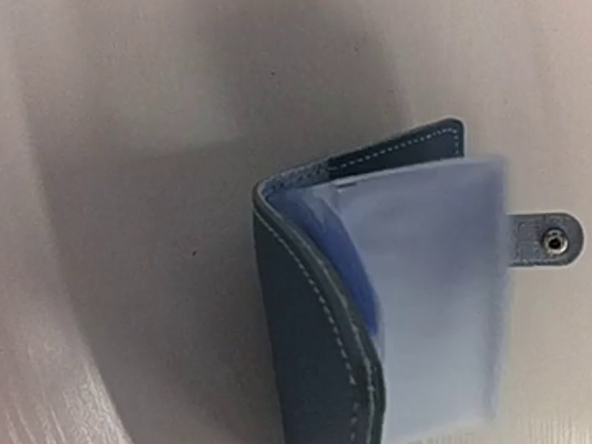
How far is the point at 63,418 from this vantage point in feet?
0.46

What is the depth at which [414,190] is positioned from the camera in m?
0.15

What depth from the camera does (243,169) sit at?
16.3 centimetres

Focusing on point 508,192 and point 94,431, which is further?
point 508,192

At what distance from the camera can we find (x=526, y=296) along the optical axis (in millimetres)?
234

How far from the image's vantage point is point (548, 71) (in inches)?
9.23

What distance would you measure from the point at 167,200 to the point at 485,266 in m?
0.09

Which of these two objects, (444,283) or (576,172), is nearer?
(444,283)

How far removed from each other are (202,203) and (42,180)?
4.5 cm

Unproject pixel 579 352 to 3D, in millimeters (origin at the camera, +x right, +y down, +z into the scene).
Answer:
(147, 69, 263)

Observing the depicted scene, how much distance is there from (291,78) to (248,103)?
0.055ft

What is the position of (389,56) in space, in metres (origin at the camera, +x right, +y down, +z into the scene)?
(0.032, -0.057, 0.188)

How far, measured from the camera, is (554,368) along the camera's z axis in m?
0.25

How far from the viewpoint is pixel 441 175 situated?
149mm

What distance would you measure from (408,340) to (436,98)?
0.305 ft

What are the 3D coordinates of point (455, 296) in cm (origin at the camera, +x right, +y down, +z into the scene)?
(4.6, 2.2, 15.7)

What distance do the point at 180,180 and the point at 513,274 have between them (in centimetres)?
15.0

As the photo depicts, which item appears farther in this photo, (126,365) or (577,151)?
(577,151)

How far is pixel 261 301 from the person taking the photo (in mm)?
168

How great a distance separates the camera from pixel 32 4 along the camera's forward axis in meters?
0.13

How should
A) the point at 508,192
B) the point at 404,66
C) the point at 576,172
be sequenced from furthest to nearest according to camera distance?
the point at 576,172, the point at 508,192, the point at 404,66

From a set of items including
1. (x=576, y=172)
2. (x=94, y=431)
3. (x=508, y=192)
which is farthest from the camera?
(x=576, y=172)

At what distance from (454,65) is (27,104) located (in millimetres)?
151
